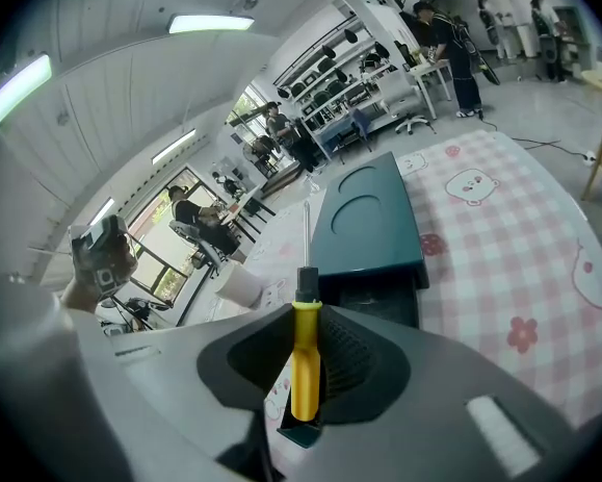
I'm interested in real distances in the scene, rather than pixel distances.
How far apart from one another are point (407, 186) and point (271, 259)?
1.223ft

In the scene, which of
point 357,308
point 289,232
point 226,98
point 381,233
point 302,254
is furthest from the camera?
point 226,98

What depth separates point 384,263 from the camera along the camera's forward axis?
139mm

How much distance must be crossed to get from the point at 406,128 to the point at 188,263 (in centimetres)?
615.9

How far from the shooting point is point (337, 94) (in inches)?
78.51

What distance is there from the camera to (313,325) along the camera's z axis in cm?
10.0

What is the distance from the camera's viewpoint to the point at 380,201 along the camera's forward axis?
191 mm

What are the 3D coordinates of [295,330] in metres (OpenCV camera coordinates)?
(-0.004, 0.061, 0.101)

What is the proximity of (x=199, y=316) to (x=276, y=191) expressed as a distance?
395.9cm

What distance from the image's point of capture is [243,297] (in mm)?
348

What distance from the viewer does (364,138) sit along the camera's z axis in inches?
80.60

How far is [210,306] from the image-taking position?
10.294ft

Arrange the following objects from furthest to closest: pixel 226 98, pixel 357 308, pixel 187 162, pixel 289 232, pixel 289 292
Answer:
pixel 187 162, pixel 226 98, pixel 289 232, pixel 289 292, pixel 357 308

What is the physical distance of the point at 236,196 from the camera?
215.5cm

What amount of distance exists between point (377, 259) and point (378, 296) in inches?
2.25

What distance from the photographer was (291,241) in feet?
1.423

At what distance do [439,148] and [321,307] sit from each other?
406mm

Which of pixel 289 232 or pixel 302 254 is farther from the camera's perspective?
pixel 289 232

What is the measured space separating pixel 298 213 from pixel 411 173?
1.117ft

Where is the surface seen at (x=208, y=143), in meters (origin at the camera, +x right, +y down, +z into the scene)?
(-2.974, -3.040, 4.117)

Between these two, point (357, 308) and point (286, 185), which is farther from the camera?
point (286, 185)

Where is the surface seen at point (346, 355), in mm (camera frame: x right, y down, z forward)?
(25, 66, 78)

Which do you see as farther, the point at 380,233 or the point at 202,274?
the point at 202,274
